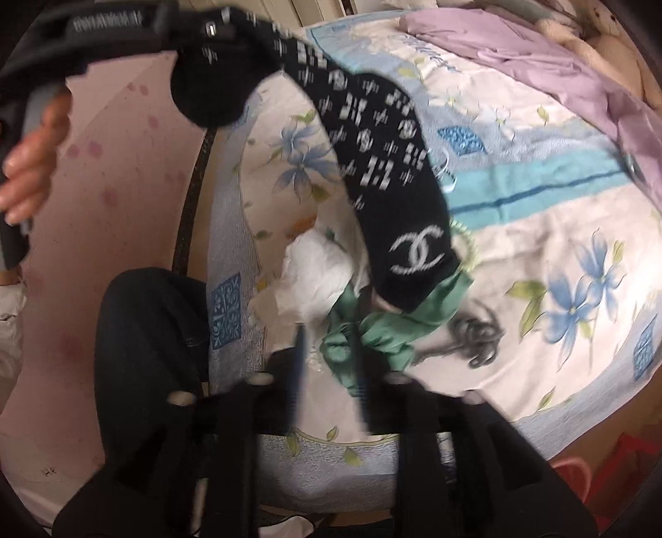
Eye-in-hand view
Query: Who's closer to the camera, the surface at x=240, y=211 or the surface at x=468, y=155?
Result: surface at x=468, y=155
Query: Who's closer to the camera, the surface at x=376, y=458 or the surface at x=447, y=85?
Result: surface at x=376, y=458
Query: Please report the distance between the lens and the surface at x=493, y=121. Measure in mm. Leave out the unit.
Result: 346
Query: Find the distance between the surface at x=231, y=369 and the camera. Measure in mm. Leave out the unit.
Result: 310
